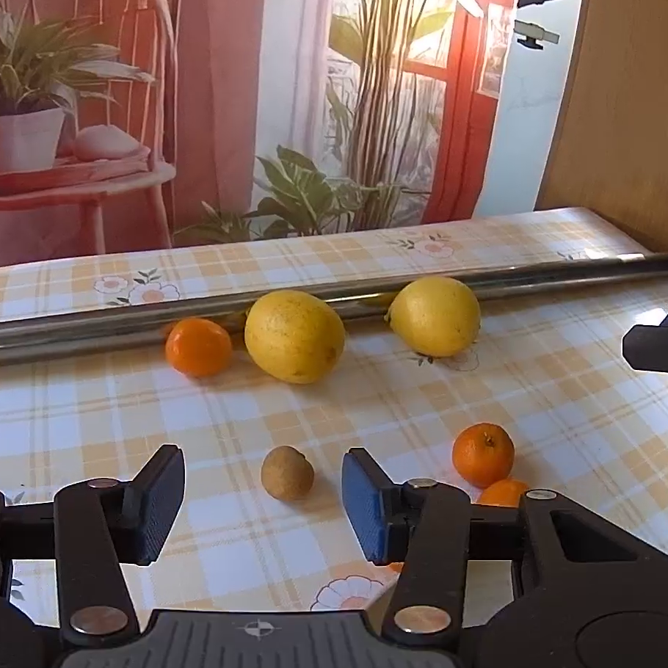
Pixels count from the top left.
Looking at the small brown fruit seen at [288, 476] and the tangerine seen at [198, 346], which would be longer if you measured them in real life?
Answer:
The tangerine.
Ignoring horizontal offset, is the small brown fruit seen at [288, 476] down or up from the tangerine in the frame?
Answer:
Down.
